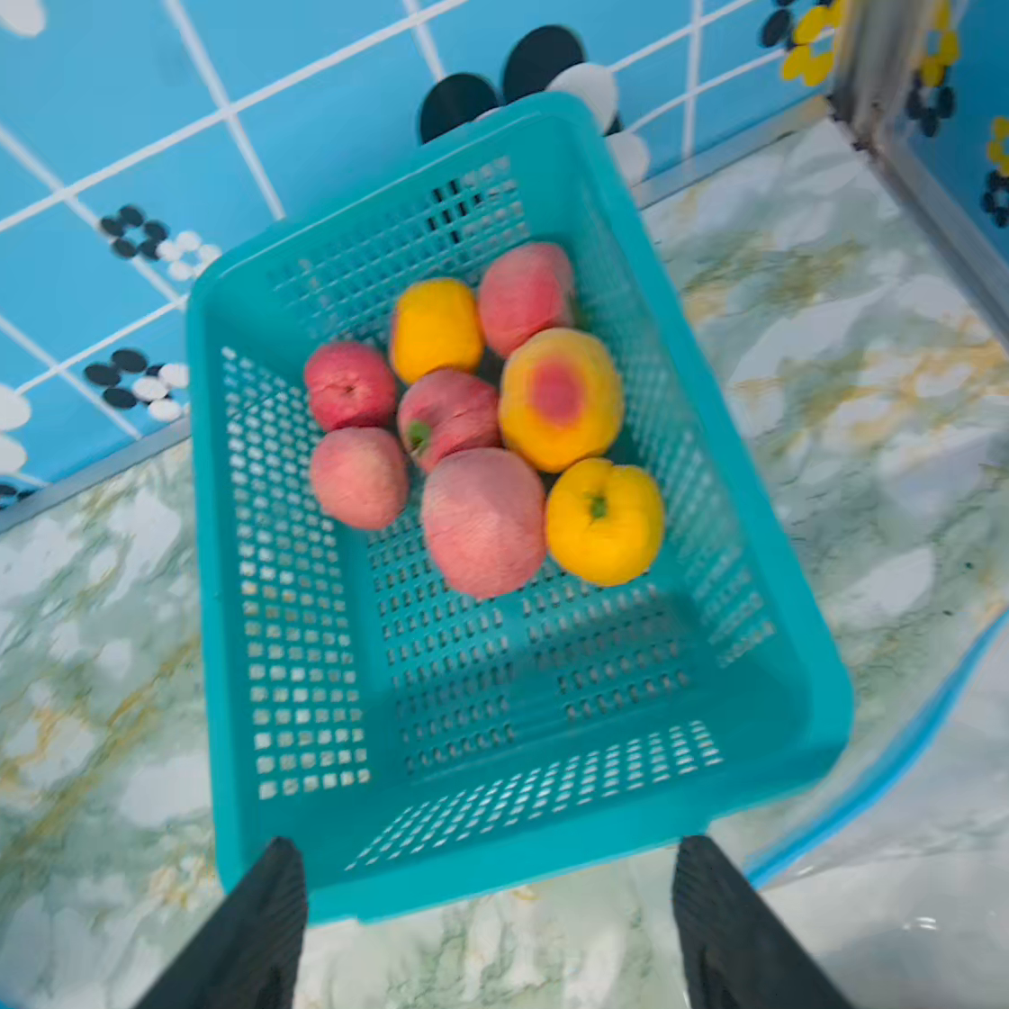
How far off is the teal basket at [465, 748] from the pink peach at [357, 470]?
(A) 9.2 in
(B) 13.2 in
(C) 4.5 in
(D) 6.4 in
-> D
Please work out how wide the teal basket is.
(A) 10.3 in
(B) 6.1 in
-> A
Width of the pink peach at [357, 470] please.
(A) 10.0 in
(B) 2.3 in
(C) 4.8 in
-> B
What depth does the camera see the teal basket at?
(A) 61.1 in
(B) 28.8 in
(C) 13.6 in
-> C
